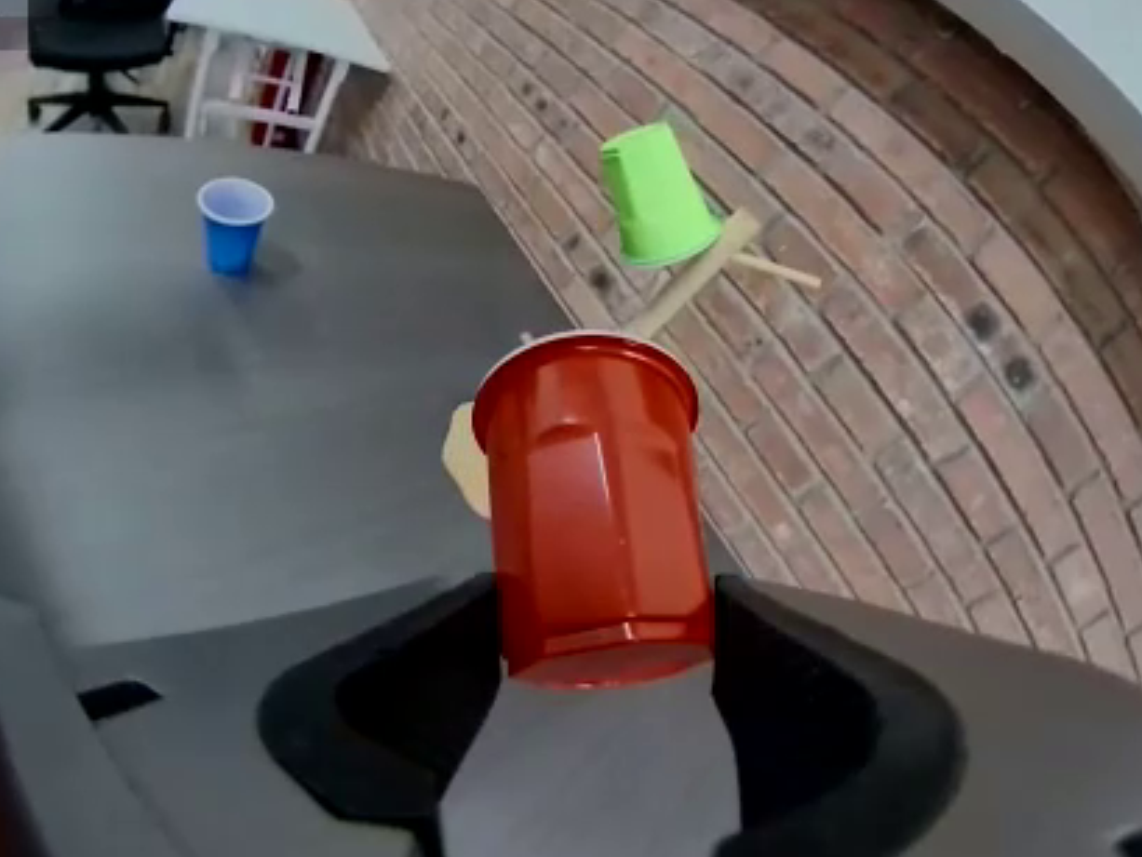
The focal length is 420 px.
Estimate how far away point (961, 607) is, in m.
0.410
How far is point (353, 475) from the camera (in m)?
0.333
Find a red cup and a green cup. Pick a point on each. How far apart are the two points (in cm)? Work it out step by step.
Red cup: at (587, 509), depth ~ 8.5 cm
Green cup: at (657, 196), depth ~ 25.0 cm
Gap across the image ~ 14.3 cm
Depth gap = 25.0 - 8.5 = 16.5 cm
Straight-line distance = sqrt(gap across the image**2 + depth gap**2) = sqrt(14.3**2 + 16.5**2) = 21.8 cm
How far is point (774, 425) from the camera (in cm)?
54.2
